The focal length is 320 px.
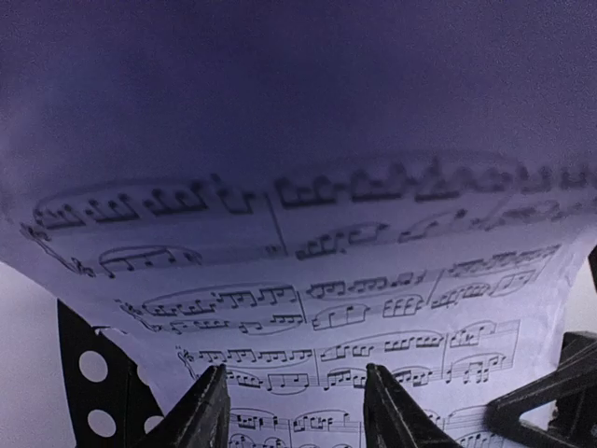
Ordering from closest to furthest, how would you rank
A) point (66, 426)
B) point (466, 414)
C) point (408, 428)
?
point (408, 428) → point (466, 414) → point (66, 426)

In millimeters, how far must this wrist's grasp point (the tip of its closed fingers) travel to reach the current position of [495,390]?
94

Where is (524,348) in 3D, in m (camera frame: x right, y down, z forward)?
(0.105, 0.059, 0.112)

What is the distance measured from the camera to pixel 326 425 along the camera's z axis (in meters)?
0.12

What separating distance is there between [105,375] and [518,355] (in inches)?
9.17

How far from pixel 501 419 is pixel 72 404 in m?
0.25

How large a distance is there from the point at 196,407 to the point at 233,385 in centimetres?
6.0

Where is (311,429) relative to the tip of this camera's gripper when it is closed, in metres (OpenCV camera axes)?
(0.006, 0.039, 0.023)

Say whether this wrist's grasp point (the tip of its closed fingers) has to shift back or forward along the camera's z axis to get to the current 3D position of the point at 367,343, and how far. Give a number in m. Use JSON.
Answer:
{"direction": "forward", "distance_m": 0.023}

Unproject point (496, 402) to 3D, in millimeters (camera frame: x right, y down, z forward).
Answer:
(88, 80, 104)

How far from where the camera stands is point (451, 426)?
10.8 cm

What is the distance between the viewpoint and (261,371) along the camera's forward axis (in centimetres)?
12.1

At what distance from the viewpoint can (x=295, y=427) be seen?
11.7 centimetres

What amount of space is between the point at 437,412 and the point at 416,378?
0.02m

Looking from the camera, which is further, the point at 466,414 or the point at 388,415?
the point at 466,414

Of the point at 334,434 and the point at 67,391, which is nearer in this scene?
the point at 334,434

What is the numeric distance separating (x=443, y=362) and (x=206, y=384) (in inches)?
3.79

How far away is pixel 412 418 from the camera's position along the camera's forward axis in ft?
0.20

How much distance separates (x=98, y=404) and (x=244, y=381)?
0.417 ft

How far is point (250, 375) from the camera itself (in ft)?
0.40

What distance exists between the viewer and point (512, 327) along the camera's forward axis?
0.11 metres

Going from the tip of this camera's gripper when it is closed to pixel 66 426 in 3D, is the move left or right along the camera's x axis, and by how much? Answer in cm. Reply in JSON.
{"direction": "left", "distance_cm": 16.3}

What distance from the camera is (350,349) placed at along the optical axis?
0.385 ft

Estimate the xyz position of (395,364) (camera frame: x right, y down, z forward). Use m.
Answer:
(0.041, 0.059, 0.117)

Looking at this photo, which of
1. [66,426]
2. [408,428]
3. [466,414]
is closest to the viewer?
[408,428]

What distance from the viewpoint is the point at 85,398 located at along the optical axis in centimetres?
15.8

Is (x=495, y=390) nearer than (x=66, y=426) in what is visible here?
Yes
